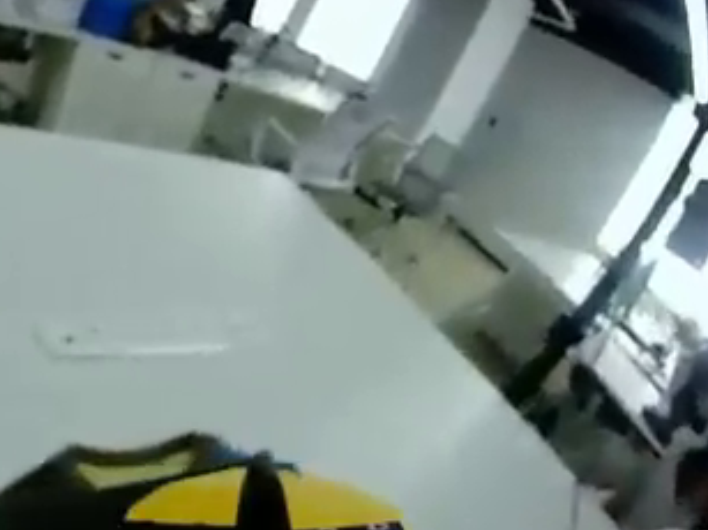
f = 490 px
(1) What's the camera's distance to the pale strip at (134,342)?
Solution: Estimated at 50.6 cm.
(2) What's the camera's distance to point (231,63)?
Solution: Estimated at 279.3 cm.
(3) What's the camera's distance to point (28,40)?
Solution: Estimated at 235.5 cm.
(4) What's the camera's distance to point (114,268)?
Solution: Estimated at 59.6 cm.
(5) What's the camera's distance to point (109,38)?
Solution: Estimated at 194.8 cm.
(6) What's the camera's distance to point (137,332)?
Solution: Estimated at 52.2 cm.
